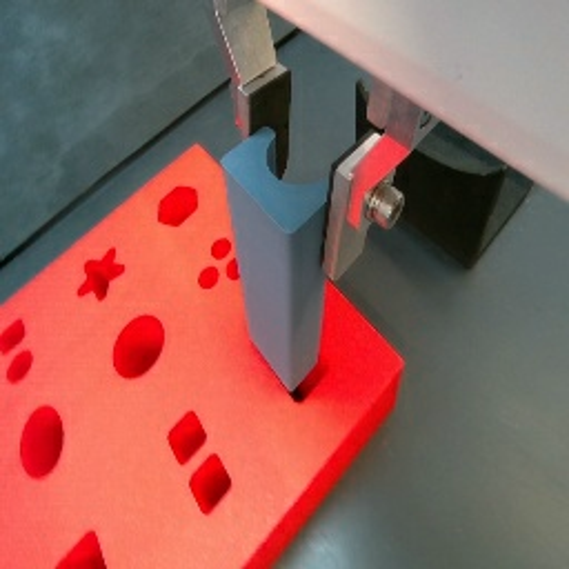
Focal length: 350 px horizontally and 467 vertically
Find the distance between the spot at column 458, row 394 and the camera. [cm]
22.8cm
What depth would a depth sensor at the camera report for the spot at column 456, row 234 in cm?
26.2cm
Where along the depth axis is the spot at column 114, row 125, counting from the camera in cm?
39.1cm
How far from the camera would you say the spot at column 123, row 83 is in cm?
39.2cm
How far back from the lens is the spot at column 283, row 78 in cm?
13.4cm
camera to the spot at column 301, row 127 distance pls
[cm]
37.8cm
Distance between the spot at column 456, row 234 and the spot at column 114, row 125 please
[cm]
36.2cm
